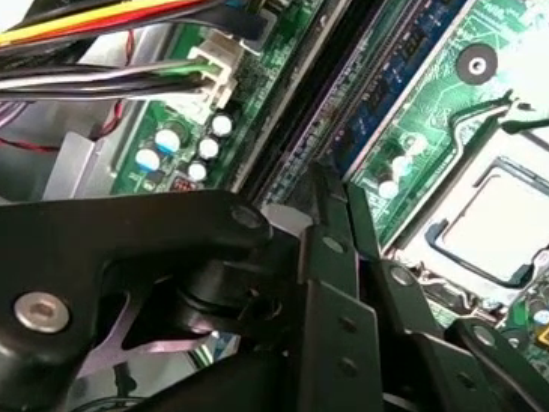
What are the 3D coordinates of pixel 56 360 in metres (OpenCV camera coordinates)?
(-0.026, 0.019, 0.071)

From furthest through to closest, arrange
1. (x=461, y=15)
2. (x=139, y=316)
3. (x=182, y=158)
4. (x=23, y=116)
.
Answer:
(x=23, y=116), (x=182, y=158), (x=461, y=15), (x=139, y=316)

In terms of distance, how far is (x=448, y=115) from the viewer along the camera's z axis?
0.183 metres

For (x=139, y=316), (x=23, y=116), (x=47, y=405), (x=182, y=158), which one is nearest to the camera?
(x=47, y=405)

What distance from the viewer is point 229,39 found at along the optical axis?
0.171m

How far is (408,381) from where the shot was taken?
100 millimetres

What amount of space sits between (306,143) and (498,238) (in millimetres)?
71

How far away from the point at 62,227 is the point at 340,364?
47 millimetres

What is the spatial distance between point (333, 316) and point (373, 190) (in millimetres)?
108

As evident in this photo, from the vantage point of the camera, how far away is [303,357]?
0.083 metres

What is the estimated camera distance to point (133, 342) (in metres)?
0.111

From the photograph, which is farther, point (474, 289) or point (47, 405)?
point (474, 289)

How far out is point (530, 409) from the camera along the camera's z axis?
0.346 ft

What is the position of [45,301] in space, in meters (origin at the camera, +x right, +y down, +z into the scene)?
(-0.030, 0.012, 0.077)

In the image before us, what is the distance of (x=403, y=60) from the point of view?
17.6cm

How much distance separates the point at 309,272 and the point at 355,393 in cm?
3.3

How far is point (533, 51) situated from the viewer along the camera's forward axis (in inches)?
6.79

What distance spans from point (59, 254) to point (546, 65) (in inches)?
5.85

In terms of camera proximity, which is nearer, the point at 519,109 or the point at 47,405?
the point at 47,405

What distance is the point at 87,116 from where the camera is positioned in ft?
0.685

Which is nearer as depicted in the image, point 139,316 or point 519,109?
point 139,316

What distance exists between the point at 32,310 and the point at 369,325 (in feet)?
0.171

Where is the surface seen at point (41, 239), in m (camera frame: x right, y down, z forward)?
(-0.034, 0.005, 0.087)
